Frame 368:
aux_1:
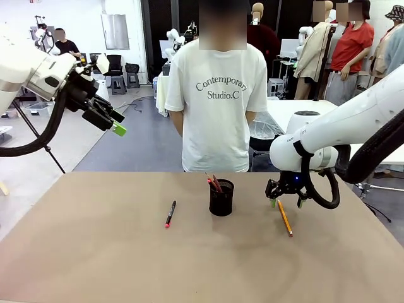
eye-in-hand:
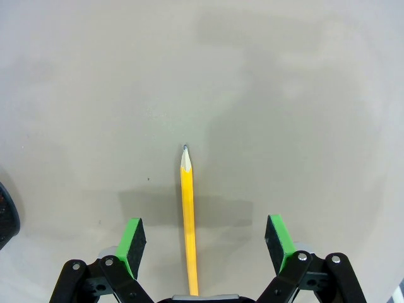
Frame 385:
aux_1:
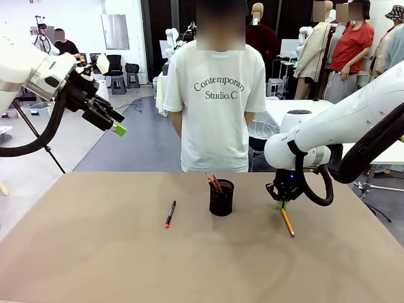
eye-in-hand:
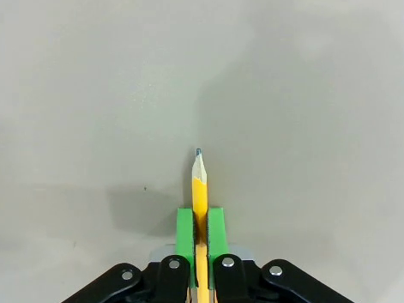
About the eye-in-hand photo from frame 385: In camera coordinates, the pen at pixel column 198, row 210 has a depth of 15.4 cm.
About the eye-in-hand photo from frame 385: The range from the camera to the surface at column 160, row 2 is 12.1 cm.
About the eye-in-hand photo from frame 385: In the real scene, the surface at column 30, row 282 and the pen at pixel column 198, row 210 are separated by 14.1 cm, point to point.
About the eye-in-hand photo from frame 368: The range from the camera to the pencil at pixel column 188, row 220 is 16.0 cm.
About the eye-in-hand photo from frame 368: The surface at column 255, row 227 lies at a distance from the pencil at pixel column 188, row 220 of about 5.2 cm.
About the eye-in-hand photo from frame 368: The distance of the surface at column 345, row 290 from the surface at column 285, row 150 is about 9.8 cm.
